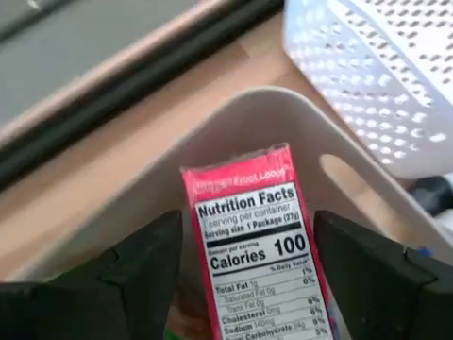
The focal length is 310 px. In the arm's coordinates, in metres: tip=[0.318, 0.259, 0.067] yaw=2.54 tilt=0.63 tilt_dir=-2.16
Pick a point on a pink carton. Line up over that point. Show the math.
Pink carton: pixel (256, 242)
Spot straight below the gripper: (250, 226)
Offset right in the image ≈ 0.001 m
Offset up in the image ≈ -0.007 m
Image right, in the arm's axes = (cos(yaw), sin(yaw)) = (cos(2.54), sin(2.54)) = (-0.824, 0.566)
Image up, in the arm's axes = (-sin(yaw), cos(yaw)) = (-0.566, -0.824)
Move = offset right × image right + offset up × image up = 0.001 × (-0.824, 0.566) + (-0.007) × (-0.566, -0.824) = (0.003, 0.006) m
Goal = tip + move = (0.318, 0.259) + (0.003, 0.006) = (0.321, 0.265) m
Length of the move = √(0.003² + 0.006²) = 0.007 m
Already lined up (within 0.02 m)? 0.007 < 0.02, so yes
